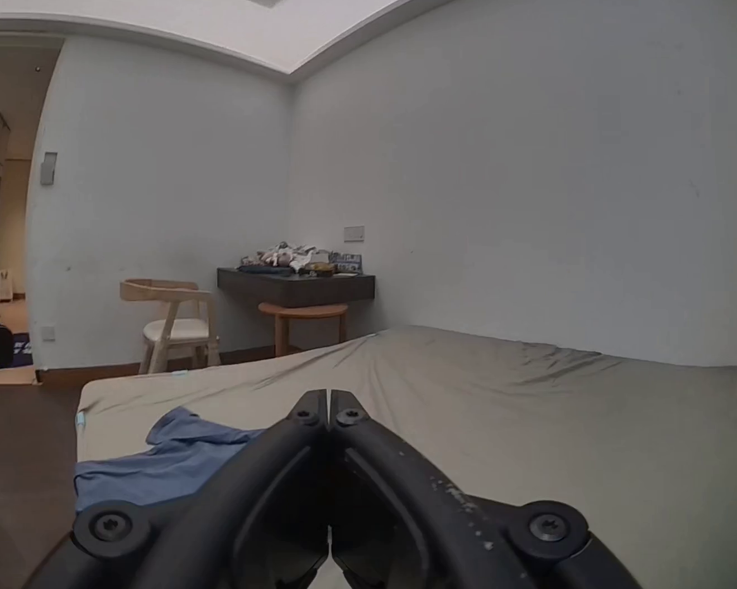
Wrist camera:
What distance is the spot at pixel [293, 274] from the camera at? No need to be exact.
The spot at pixel [293, 274] sits about 176 cm away.
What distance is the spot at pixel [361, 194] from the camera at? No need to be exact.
The spot at pixel [361, 194] sits about 188 cm away.
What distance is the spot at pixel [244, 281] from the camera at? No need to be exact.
The spot at pixel [244, 281] sits about 177 cm away.
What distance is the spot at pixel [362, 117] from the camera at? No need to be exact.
The spot at pixel [362, 117] sits about 181 cm away.
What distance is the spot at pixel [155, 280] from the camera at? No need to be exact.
The spot at pixel [155, 280] sits about 160 cm away.
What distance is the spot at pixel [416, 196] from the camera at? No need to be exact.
The spot at pixel [416, 196] sits about 161 cm away.
